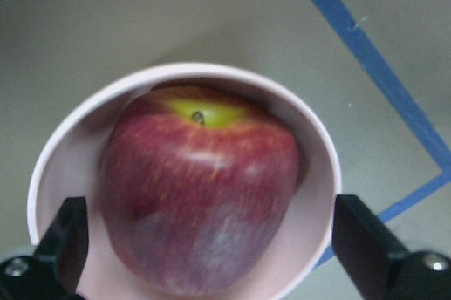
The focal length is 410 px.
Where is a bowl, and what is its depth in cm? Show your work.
Pixel: (65, 170)
Endpoints: (29, 191), (339, 191)
Span in pixels = 339 - 29 = 310 px
Actual span ≈ 12.8 cm
Distance from the camera = focal length · actual span / span in pixels = 410 · 12.8 / 310 = 16.9 cm
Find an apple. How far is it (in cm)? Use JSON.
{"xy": [200, 166], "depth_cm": 14.4}
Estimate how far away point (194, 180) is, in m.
0.144
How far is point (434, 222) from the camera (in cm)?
24.5
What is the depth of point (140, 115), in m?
0.158
